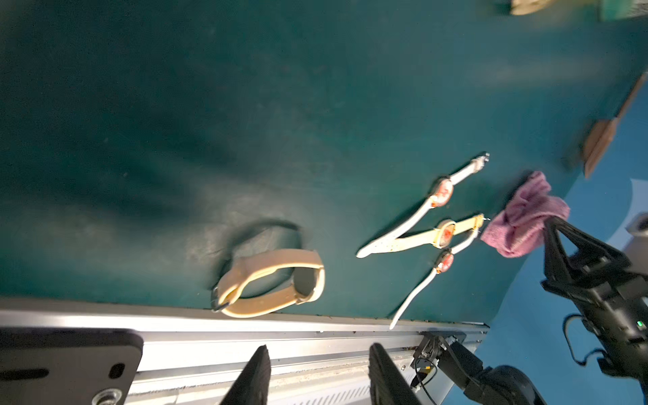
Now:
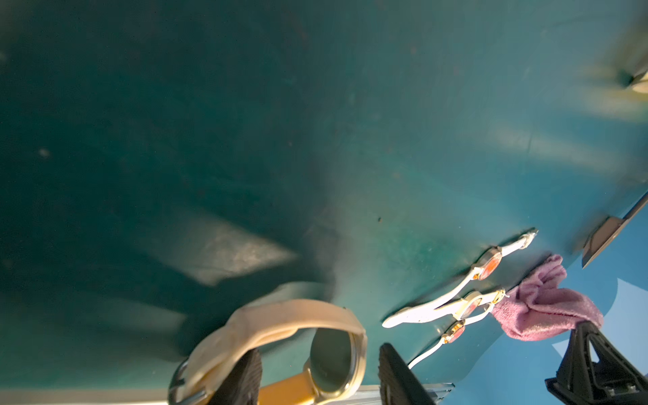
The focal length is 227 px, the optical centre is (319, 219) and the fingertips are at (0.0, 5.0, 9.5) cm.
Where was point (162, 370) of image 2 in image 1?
[203, 292]
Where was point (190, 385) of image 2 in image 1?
[221, 299]
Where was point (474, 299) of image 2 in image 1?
[445, 226]
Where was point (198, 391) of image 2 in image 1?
[227, 303]
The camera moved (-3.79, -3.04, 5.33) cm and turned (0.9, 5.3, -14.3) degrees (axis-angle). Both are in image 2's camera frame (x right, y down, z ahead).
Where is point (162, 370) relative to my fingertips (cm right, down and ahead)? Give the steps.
In image 1: (203, 292)
Lens distortion: small
With the camera's turn undone = (203, 292) rotated by (-0.9, -5.3, 14.3) degrees = (159, 265)
Disparity in y = 265 - 370 = -105 px
Pixels from centre = 265 - 219 = 46 px
Depth = (focal length * move down - pixels from centre * move ahead) / disparity = (227 * (-3.04) - 46 * 5.33) / (-105) = (-690.08 - 245.18) / (-105) = -935.26 / (-105) = 8.9 cm
Right of the camera ≈ -6.2 cm
Down from the camera ≈ 5.5 cm
From the fingertips = (right, down, depth) - fingertips = (-6.2, 5.5, 8.9) - (0.0, 5.0, 9.5) = (-6.2, 0.5, -0.6) cm
Is that point where the fingertips would close? no
